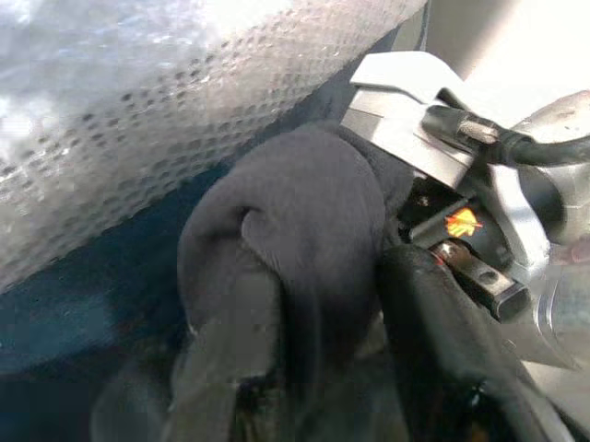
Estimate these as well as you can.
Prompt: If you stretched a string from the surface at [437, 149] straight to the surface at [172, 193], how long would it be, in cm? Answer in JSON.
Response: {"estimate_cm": 12.8}

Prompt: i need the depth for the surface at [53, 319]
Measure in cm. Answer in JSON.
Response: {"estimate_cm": 18.8}

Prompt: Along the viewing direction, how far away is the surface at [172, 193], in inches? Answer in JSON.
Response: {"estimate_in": 7.4}

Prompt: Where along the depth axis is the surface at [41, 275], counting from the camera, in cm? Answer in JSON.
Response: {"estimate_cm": 16.6}

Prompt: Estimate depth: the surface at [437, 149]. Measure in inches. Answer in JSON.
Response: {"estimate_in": 4.5}

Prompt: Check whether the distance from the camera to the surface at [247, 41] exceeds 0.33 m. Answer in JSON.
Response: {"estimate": false}

